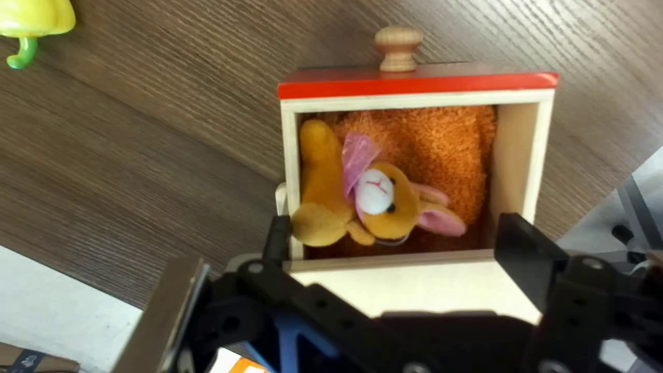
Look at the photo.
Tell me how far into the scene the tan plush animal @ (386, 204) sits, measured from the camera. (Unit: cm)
17.0

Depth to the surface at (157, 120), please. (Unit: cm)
25.5

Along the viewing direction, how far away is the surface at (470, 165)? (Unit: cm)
19.6

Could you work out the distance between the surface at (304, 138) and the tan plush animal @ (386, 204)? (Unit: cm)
4.9

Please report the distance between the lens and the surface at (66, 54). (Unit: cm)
23.7

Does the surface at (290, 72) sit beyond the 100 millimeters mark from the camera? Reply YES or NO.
YES.

